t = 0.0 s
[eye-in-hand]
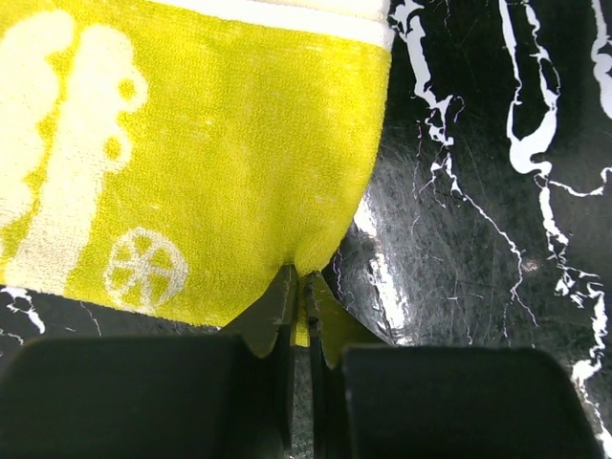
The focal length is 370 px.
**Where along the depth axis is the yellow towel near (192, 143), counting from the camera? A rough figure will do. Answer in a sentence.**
Along the camera's viewing axis, the yellow towel near (192, 143) is 133 mm out.

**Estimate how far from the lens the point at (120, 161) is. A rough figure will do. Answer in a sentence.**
The point at (120, 161) appears at a camera distance of 133 mm.

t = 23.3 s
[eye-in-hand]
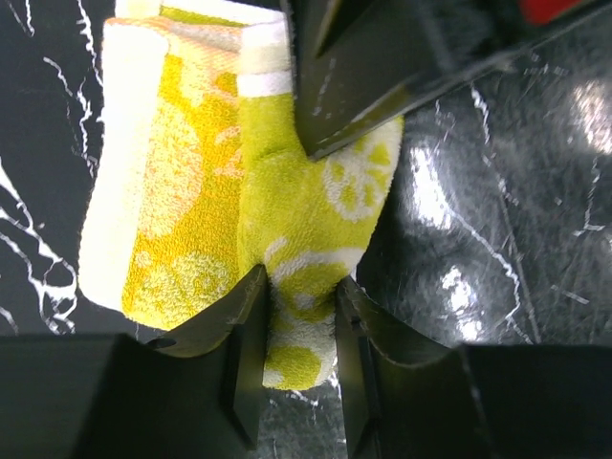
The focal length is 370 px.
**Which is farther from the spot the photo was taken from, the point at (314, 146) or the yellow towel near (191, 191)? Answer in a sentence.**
Between the point at (314, 146) and the yellow towel near (191, 191), the object deeper in the scene is the yellow towel near (191, 191).

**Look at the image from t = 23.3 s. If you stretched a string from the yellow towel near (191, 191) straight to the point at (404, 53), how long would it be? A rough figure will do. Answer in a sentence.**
The segment joining the yellow towel near (191, 191) and the point at (404, 53) has a length of 97 mm.

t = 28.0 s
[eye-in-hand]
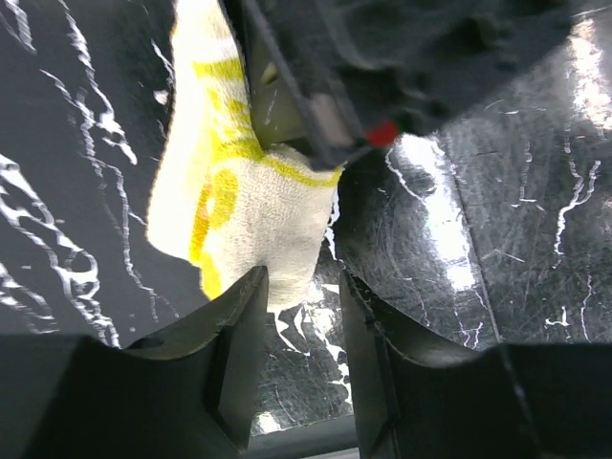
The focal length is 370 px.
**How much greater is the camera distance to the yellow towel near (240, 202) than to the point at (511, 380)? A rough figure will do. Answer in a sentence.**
Behind the point at (511, 380), at a greater camera distance, sits the yellow towel near (240, 202), by 111 mm.

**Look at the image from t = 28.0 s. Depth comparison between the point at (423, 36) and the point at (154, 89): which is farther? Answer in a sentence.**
From the camera's viewpoint, the farther of the point at (423, 36) and the point at (154, 89) is the point at (154, 89).

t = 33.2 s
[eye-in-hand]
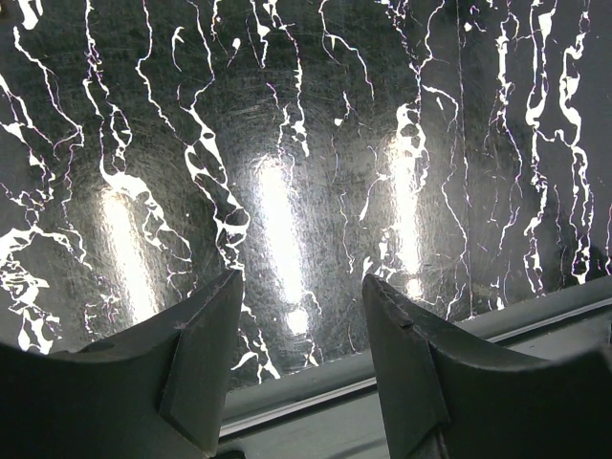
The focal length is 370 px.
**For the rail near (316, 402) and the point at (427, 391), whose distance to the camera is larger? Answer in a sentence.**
From the camera's viewpoint, the farther of the rail near (316, 402) and the point at (427, 391) is the rail near (316, 402).

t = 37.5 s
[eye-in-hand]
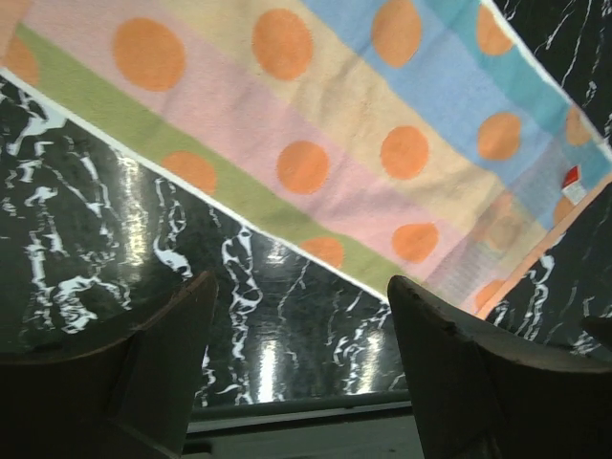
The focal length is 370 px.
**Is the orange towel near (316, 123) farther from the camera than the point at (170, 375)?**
Yes

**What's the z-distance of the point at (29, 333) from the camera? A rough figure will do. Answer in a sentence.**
The range from the camera to the point at (29, 333) is 310 mm.

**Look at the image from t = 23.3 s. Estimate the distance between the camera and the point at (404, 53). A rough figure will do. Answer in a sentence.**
The point at (404, 53) has a depth from the camera of 67 mm.

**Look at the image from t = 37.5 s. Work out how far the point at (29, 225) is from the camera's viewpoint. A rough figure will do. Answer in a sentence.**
The point at (29, 225) sits 275 mm from the camera.

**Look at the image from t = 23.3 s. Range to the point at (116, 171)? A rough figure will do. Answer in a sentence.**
The point at (116, 171) sits 139 mm from the camera.

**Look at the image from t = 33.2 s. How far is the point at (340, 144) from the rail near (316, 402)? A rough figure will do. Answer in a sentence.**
The actual distance between the point at (340, 144) and the rail near (316, 402) is close to 219 mm.

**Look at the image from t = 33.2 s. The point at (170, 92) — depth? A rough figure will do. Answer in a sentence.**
Looking through the camera, the point at (170, 92) is about 249 mm away.

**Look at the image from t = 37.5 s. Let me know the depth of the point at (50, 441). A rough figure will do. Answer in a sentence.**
Relative to the camera, the point at (50, 441) sits at a depth of 58 mm.

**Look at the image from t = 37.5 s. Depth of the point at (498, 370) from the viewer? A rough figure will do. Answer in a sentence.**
Measured from the camera, the point at (498, 370) is 66 mm away.

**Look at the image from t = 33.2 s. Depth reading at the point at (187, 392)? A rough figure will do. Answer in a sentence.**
The camera is separated from the point at (187, 392) by 83 mm.

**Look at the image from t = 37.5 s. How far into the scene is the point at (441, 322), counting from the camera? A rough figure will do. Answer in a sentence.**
Relative to the camera, the point at (441, 322) sits at a depth of 94 mm.

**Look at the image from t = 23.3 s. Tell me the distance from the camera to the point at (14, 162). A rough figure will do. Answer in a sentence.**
Relative to the camera, the point at (14, 162) sits at a depth of 172 mm.

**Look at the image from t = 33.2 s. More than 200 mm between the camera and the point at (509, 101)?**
Yes

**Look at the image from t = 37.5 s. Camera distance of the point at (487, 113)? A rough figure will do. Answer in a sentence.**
The camera sees the point at (487, 113) at a depth of 320 mm.

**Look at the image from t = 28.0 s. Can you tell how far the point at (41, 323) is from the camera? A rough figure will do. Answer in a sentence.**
The range from the camera to the point at (41, 323) is 225 mm.

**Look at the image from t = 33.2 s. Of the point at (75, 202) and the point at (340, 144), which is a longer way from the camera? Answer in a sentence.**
Between the point at (75, 202) and the point at (340, 144), the greater distance from the camera belongs to the point at (340, 144).

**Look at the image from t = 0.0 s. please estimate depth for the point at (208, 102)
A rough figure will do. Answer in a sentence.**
The z-distance from the camera to the point at (208, 102) is 131 mm.

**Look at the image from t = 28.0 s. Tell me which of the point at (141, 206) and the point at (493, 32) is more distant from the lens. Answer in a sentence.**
Of the point at (141, 206) and the point at (493, 32), the more remote from the camera is the point at (141, 206).

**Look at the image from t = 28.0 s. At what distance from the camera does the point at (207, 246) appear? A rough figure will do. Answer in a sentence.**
Seen from the camera, the point at (207, 246) lies at a depth of 157 mm.

